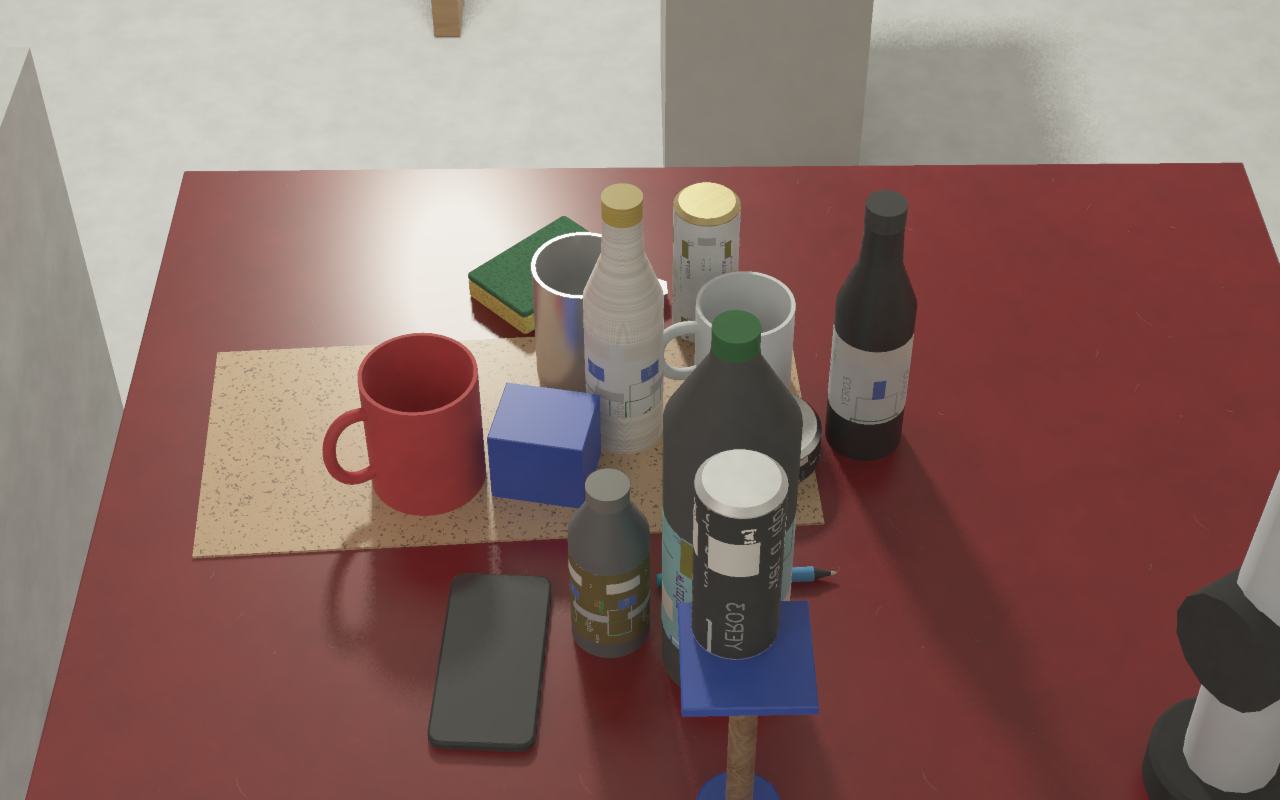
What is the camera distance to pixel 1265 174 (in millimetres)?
3154

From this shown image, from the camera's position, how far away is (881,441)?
1.53 metres

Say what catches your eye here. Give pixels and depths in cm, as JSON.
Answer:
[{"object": "bottle", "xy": [625, 328], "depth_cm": 145.9}, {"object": "block", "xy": [544, 444], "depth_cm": 146.8}]

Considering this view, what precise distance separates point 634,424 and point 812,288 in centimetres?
25.0

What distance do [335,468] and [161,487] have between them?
154 mm

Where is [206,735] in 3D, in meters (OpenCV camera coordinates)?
(-0.297, 0.230, 1.363)

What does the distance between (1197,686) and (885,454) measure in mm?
299

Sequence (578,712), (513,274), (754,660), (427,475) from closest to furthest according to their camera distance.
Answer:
(754,660)
(578,712)
(427,475)
(513,274)

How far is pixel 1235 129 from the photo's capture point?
10.627 feet

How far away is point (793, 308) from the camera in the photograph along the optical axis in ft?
5.07

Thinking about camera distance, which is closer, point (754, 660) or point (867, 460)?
point (754, 660)

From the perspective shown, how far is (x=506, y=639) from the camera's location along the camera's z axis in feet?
4.63

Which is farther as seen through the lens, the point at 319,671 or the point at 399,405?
the point at 399,405

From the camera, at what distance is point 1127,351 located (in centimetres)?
163.6

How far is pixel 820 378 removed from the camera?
1614 mm

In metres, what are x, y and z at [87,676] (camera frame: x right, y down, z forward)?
(-0.388, 0.194, 1.400)

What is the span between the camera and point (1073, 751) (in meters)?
1.35

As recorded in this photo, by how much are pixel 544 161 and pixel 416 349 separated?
5.642 ft
